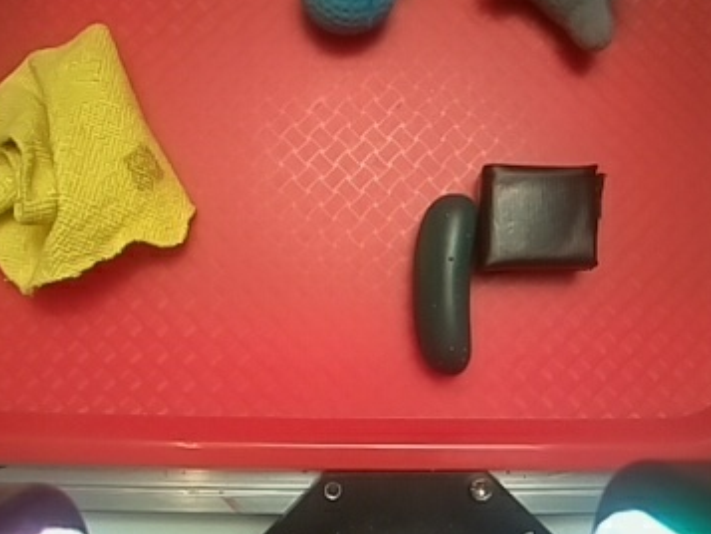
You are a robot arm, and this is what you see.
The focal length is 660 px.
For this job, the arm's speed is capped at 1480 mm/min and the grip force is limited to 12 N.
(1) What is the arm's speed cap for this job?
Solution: The arm's speed is capped at 1480 mm/min.
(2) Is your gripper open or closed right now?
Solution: It looks open.
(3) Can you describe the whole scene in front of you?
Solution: I'm looking down at a red, textured tray with a raised rim. A dark green, curved, pickle-like object lies against a black block, with a crumpled yellow cloth off to the left. Part of a blue, rounded, knitted-looking object and part of a grey, soft-looking object show at the far edge.
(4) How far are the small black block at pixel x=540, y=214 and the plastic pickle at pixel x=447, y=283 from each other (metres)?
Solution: 0.05 m
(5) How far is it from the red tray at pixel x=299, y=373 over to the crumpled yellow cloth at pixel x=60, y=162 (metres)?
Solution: 0.13 m
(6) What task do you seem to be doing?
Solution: I seem to be getting ready to pick up objects from a surface, though nothing is being grasped yet.
